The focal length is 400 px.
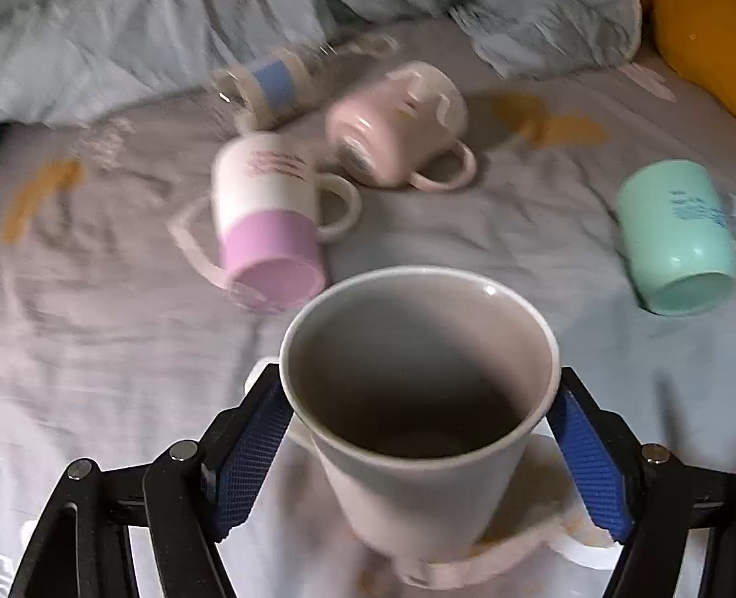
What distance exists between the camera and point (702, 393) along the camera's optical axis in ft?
0.641

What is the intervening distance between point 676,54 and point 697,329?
636mm

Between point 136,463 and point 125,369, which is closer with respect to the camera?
point 136,463

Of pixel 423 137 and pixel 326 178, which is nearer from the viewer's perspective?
pixel 423 137

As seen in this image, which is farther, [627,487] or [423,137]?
[423,137]

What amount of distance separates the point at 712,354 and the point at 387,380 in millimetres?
247

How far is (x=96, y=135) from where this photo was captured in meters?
0.381

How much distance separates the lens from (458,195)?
301 mm

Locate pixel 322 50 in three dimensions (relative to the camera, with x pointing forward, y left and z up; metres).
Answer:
(0.427, 0.066, 0.307)

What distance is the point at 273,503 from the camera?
186 millimetres

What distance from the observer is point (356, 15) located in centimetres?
47.4

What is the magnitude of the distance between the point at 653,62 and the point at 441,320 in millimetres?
774

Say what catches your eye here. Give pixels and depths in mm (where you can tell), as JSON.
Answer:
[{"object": "blue-banded glass", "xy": [270, 86]}, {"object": "pink mug", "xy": [399, 125], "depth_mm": 266}, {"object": "mint green cup", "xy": [678, 235], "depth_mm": 194}, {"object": "white cup", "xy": [419, 416], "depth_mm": 166}, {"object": "bed sheet", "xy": [63, 351]}]

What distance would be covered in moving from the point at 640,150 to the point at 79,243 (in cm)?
57.2

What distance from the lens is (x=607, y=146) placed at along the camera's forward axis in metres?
0.339

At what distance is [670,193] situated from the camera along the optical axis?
7.97 inches

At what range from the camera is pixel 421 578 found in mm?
164

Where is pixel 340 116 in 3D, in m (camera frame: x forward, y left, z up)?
(0.277, 0.024, 0.136)
